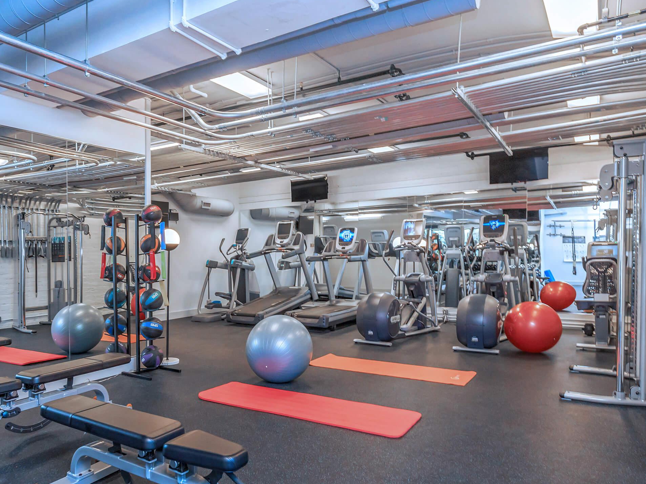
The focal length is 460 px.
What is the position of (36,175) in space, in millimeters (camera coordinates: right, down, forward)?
(-2791, -648, 4390)

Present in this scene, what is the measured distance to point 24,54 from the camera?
150 inches

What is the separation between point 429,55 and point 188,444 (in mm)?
4558

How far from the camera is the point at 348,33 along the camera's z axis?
3502mm

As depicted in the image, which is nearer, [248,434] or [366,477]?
[366,477]

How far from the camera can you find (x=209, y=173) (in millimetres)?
8950

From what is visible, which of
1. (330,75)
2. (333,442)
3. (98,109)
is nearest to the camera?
(333,442)

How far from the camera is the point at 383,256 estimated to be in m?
9.16

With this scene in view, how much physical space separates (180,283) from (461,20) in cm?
723

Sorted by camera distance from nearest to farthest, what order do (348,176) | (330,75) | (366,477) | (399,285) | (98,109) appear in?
(366,477) < (98,109) < (330,75) < (399,285) < (348,176)

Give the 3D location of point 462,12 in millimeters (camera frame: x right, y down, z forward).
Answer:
(922, -1526, 3146)

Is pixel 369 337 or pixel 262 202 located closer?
pixel 369 337

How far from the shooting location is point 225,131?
23.1 ft

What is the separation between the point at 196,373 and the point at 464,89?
3961mm

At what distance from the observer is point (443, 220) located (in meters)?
8.93

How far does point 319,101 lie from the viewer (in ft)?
15.0

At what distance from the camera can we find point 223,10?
293 centimetres

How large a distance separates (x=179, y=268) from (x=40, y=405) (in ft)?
20.4

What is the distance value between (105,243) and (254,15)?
2983 mm

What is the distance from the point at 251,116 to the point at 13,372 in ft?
11.3

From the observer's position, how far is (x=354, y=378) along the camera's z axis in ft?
15.4

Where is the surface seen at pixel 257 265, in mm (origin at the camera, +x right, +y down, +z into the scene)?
(-1569, 565, 10933)

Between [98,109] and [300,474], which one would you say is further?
[98,109]
